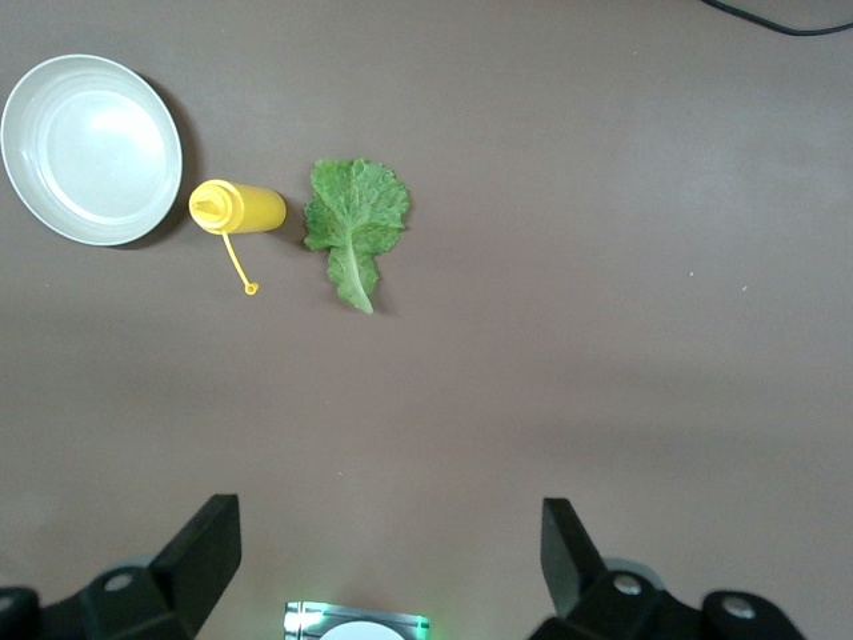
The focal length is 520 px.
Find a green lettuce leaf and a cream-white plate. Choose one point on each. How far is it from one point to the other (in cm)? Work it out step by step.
Green lettuce leaf: pixel (355, 220), depth: about 57.1 cm
Cream-white plate: pixel (91, 151), depth: about 57.9 cm
Gap in the image plane: about 31.2 cm
Depth gap = 57.9 - 57.1 = 0.8 cm
Distance = sqrt(gap in the image plane^2 + depth gap^2) = sqrt(31.2^2 + 0.8^2) = 31.2 cm
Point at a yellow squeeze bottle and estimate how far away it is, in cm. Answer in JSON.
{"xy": [239, 208], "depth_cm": 46.0}
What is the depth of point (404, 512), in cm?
66.7
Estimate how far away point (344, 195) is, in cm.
57.1
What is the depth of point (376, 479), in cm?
65.8
